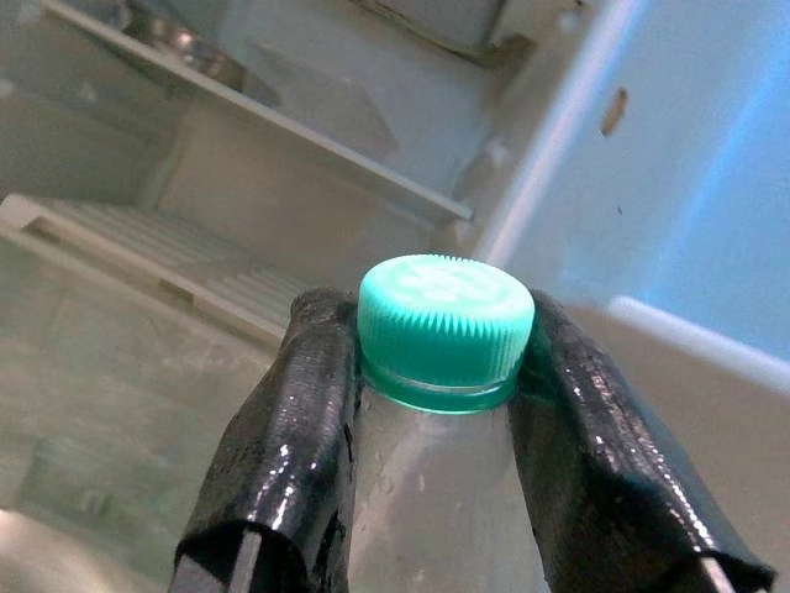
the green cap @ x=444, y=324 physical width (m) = 0.027
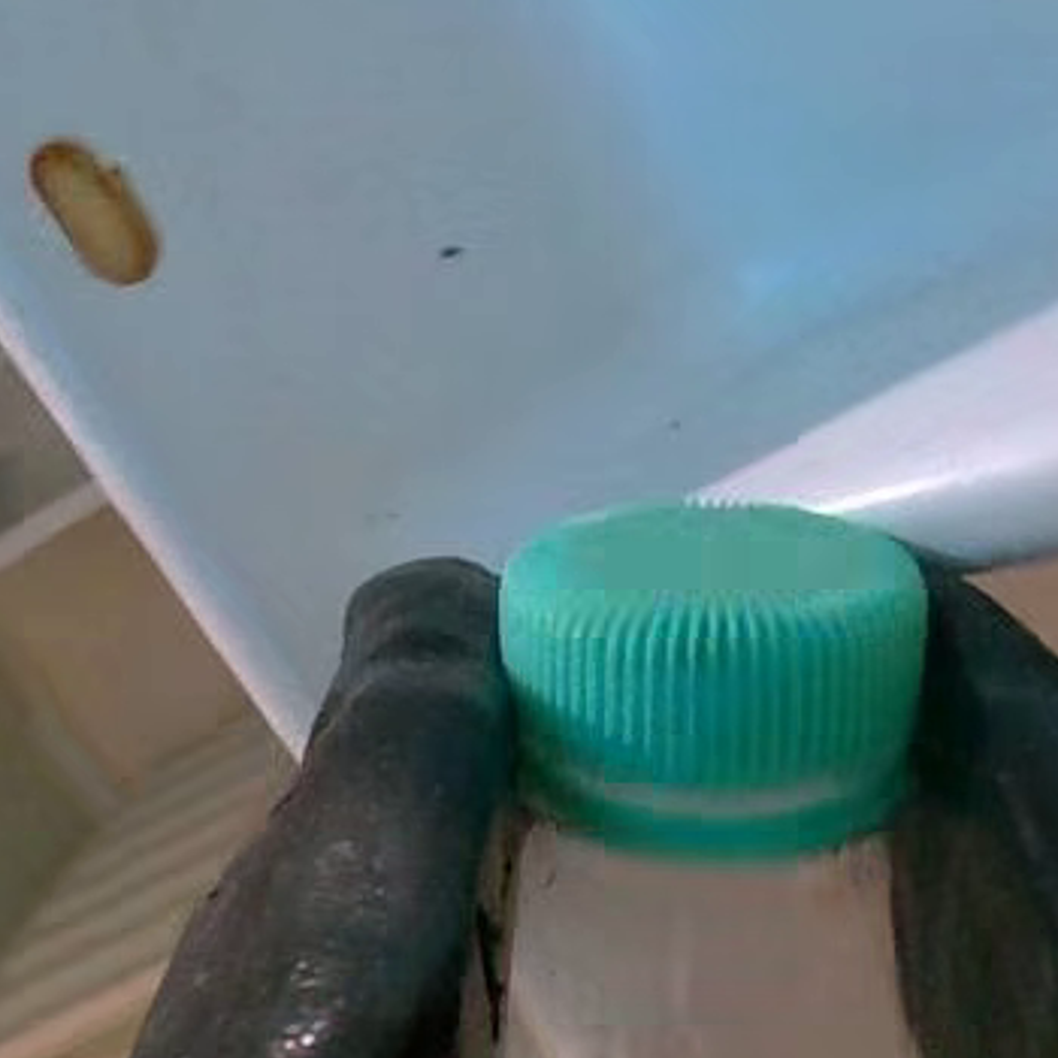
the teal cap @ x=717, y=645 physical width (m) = 0.027
